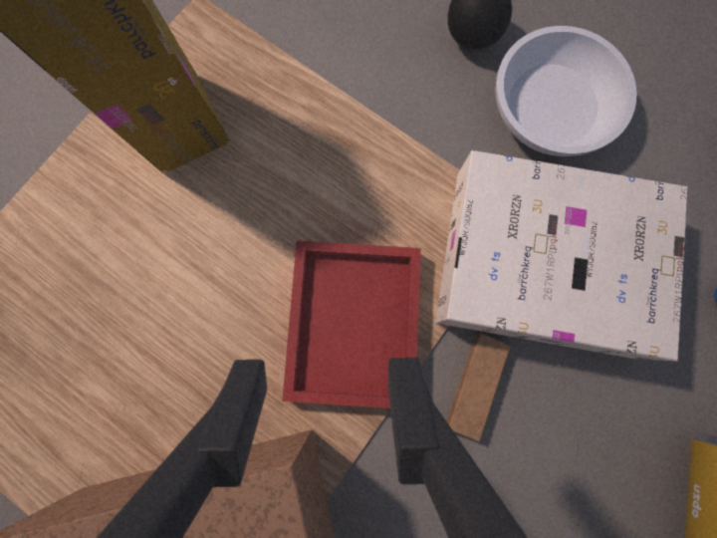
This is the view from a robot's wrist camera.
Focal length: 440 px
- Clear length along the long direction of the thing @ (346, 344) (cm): 9.0
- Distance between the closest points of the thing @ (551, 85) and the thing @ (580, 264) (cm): 1.6
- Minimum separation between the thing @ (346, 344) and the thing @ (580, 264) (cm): 1.3
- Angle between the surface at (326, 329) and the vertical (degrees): 90
